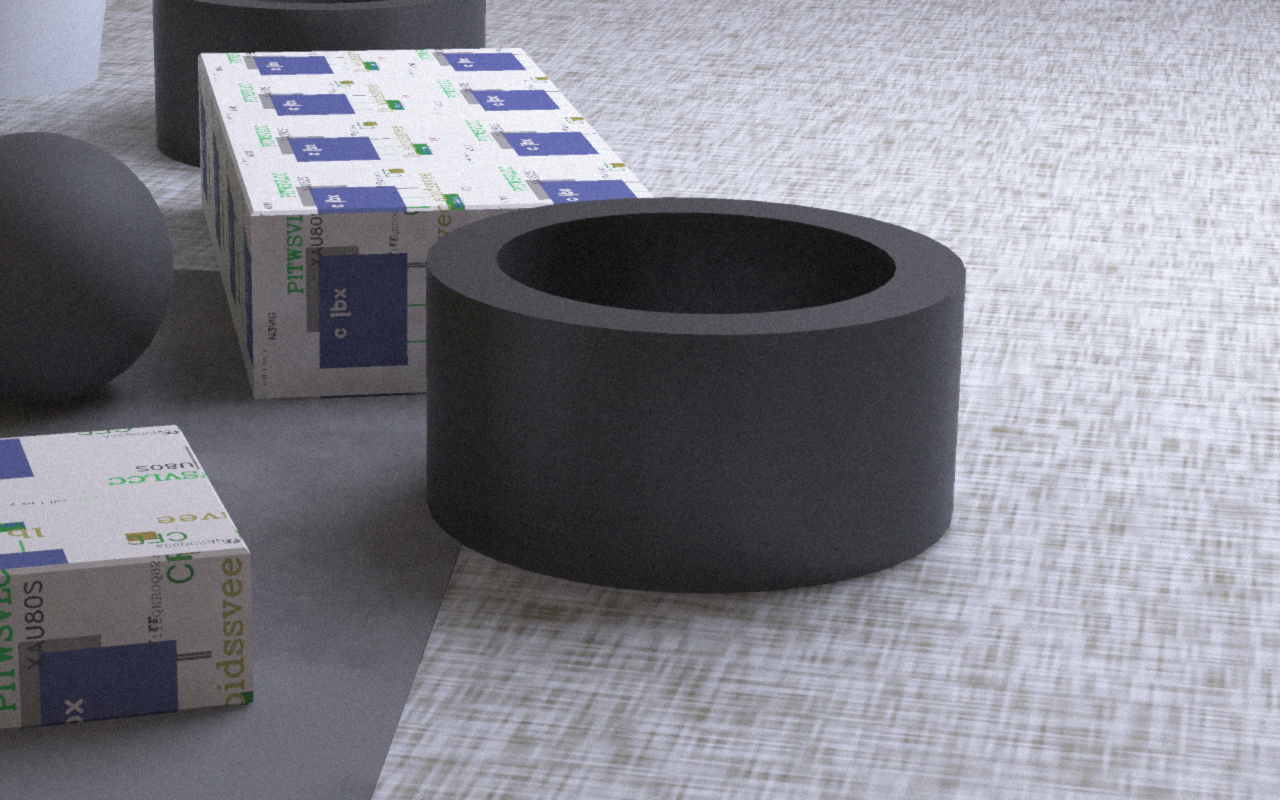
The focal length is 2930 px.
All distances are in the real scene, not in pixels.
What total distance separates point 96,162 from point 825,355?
176 mm

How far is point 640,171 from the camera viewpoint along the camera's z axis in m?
0.84

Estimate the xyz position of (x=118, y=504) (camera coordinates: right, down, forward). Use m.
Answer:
(-0.086, 0.017, 0.481)

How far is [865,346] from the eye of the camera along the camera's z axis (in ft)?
1.70

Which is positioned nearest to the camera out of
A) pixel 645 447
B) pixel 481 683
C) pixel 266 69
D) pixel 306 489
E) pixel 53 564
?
pixel 53 564

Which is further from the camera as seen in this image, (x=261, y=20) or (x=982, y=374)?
(x=261, y=20)

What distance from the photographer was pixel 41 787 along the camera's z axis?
0.44 m

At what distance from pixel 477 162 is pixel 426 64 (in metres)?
0.12

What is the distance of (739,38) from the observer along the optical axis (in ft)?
3.45

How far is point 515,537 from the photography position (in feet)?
1.75

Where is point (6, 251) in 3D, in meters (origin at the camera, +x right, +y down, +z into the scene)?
(-0.127, -0.030, 0.589)

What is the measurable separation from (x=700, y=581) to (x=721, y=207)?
0.10 meters

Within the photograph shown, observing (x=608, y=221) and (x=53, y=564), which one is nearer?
(x=53, y=564)

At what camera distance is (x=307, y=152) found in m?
0.67

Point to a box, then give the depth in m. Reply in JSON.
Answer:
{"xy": [371, 196], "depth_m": 0.628}

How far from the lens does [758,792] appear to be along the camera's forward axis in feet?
1.46

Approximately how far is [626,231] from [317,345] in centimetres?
7.7

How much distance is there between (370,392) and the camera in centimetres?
62.9
